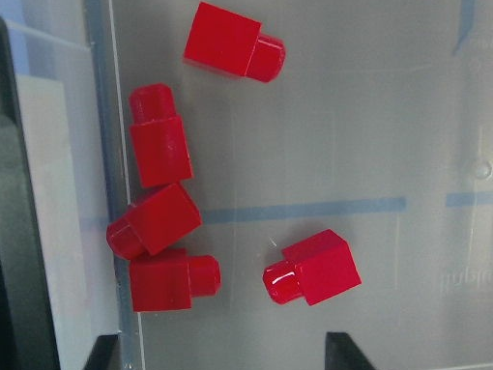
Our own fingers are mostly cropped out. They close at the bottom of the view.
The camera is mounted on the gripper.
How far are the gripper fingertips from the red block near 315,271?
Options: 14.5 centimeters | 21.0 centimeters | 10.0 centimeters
14.5 centimeters
